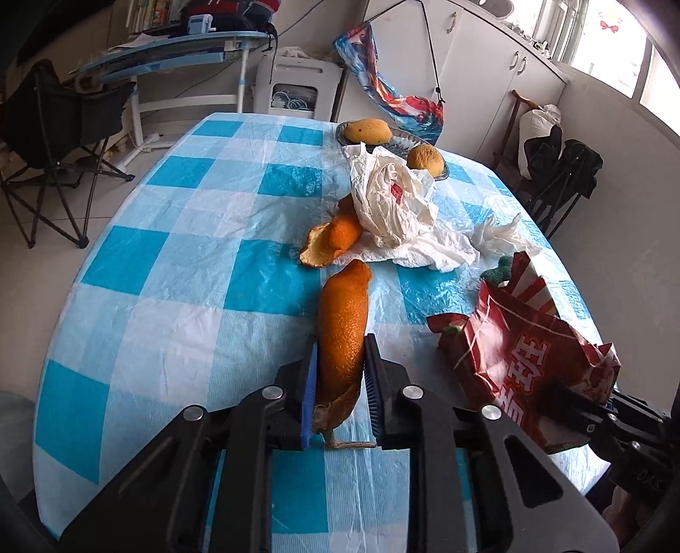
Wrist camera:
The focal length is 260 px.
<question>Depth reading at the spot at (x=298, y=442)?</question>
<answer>6.2 cm or so.</answer>
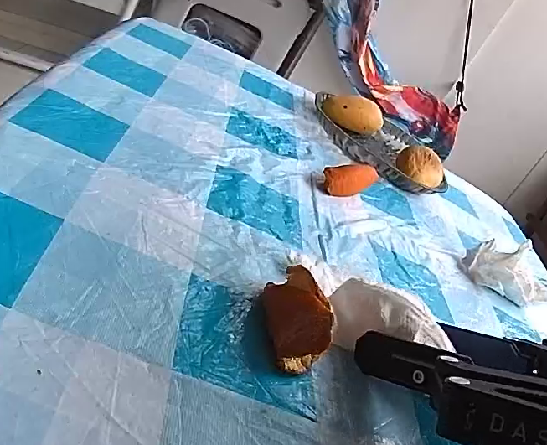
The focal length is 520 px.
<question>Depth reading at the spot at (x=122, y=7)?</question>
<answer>123.9 cm or so.</answer>
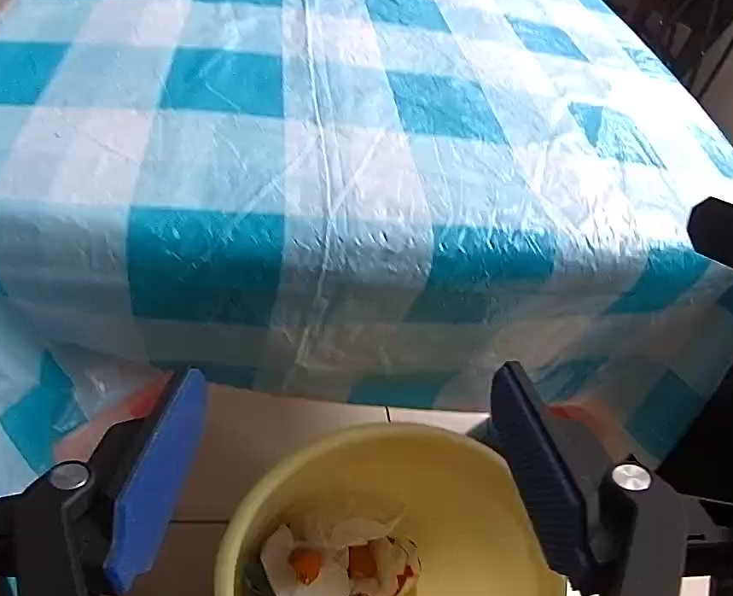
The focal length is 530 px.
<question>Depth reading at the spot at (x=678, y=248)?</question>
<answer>22.5 cm or so.</answer>
